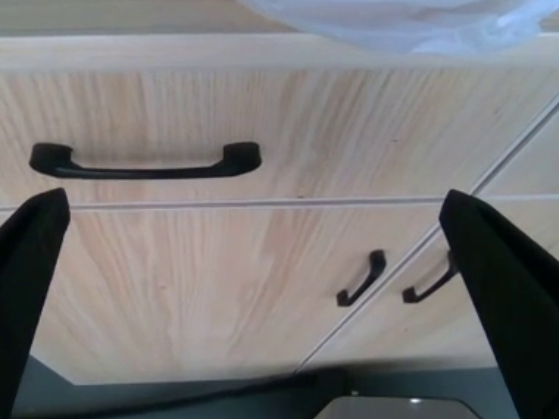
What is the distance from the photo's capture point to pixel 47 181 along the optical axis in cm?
28.2

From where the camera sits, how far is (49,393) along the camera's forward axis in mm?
872

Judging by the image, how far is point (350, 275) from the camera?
471mm

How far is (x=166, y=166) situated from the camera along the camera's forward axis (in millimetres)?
280

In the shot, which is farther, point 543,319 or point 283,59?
point 283,59

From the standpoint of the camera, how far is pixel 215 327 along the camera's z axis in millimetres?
585

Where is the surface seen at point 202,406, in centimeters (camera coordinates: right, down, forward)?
(-14.6, 37.2, 90.8)

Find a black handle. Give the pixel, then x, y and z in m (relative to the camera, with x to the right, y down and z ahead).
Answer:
(146, 174), at (-0.072, -0.019, 0.258)

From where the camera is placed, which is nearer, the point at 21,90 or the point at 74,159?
the point at 21,90

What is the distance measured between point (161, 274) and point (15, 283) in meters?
0.34

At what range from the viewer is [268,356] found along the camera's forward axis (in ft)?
2.49

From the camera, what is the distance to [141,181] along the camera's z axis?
0.29m

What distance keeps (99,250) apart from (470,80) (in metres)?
0.28

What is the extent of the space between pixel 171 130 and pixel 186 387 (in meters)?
0.77

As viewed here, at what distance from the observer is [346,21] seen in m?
0.20

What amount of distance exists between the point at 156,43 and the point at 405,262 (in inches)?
12.55

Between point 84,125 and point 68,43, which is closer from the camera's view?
point 68,43

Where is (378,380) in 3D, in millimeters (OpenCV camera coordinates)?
(195, 340, 999)
